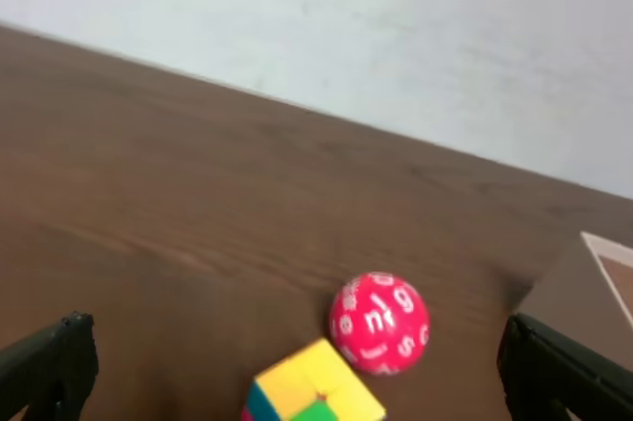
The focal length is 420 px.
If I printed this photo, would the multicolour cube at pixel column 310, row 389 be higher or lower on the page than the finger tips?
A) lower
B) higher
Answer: A
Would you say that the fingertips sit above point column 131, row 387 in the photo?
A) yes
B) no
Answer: A
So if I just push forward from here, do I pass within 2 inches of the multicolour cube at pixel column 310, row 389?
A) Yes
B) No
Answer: B
